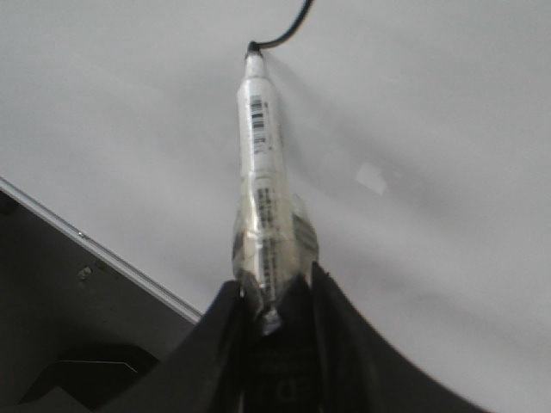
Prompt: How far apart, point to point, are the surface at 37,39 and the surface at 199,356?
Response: 22.3 centimeters or so.

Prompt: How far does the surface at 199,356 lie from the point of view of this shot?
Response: The surface at 199,356 sits about 8.0 centimeters away.

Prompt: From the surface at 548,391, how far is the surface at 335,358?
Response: It comes to 18.5 centimeters.

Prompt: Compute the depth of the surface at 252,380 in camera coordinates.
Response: The depth is 6.9 centimeters.

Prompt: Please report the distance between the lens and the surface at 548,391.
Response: Looks like 20.4 centimeters.

